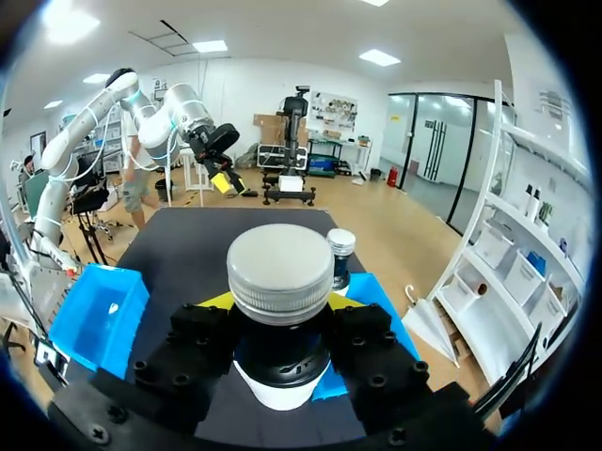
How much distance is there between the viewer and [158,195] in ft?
7.769

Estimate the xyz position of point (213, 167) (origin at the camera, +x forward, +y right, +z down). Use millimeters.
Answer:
(384, -158, -108)

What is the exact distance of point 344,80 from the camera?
11.759 ft

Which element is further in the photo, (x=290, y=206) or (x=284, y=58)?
(x=284, y=58)

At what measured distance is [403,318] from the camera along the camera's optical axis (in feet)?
3.746

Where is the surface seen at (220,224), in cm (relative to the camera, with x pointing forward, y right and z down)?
(63.5, -23.0, 1.4)

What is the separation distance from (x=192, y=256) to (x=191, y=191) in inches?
103.83

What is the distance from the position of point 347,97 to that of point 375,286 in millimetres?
4687

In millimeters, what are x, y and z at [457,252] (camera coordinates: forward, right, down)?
(1014, 1177, 229)

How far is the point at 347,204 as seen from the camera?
9.363ft

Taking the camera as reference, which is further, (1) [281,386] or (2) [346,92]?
(2) [346,92]

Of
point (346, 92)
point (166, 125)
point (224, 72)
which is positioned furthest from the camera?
point (346, 92)

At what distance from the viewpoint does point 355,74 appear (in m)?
3.520

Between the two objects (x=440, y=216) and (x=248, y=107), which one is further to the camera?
(x=248, y=107)

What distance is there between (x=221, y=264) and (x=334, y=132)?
444.7 centimetres

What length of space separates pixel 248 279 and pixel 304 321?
0.032 m

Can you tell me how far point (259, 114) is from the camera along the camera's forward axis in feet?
12.211

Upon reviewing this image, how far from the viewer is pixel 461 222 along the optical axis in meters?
2.355

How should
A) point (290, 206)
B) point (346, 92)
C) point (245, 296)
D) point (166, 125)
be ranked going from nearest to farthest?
point (245, 296) → point (166, 125) → point (290, 206) → point (346, 92)

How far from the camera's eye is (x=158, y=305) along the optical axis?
319 millimetres

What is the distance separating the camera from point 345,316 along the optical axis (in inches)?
2.97

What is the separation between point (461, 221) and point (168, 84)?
6.299 meters

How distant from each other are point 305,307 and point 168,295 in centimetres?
40.9
